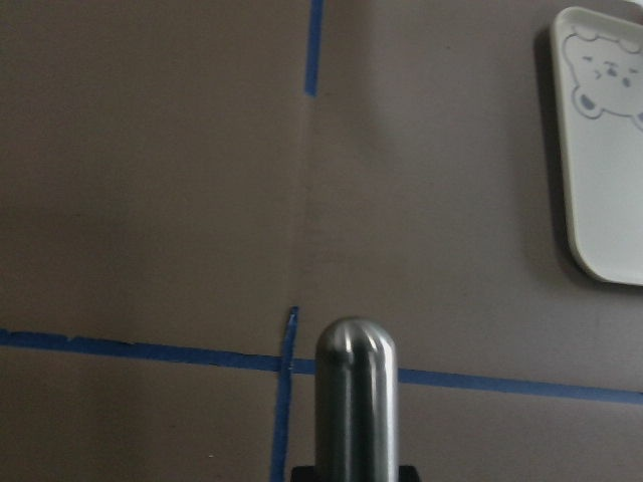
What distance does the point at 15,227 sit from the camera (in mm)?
290

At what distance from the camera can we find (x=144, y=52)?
0.34m

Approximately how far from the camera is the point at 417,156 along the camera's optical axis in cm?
38.2

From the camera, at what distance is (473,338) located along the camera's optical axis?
358 mm

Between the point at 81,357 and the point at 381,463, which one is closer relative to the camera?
the point at 381,463

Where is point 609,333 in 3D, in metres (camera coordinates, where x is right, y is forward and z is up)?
(0.242, 0.393, -0.076)

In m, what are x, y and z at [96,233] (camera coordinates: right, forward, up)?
(-0.146, 0.302, 0.007)

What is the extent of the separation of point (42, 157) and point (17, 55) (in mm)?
76

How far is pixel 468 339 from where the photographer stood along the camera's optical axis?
14.05 inches

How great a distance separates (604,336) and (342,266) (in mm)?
235

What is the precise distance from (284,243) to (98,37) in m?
0.20

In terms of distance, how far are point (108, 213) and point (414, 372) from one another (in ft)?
0.78

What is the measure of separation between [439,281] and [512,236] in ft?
0.27

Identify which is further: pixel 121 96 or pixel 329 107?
pixel 329 107

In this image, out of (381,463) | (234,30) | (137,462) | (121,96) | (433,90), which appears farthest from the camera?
(433,90)

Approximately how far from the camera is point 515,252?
38.6 cm

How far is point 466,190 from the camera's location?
1.269ft

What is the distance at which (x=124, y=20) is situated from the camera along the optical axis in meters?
0.34

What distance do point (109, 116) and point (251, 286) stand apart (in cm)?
15.3

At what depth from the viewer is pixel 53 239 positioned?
29.5 centimetres

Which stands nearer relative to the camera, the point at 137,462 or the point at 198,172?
the point at 137,462

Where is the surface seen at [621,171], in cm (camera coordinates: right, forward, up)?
(28.2, 43.9, 6.8)

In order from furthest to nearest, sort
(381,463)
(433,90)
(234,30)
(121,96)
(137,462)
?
1. (433,90)
2. (234,30)
3. (121,96)
4. (137,462)
5. (381,463)
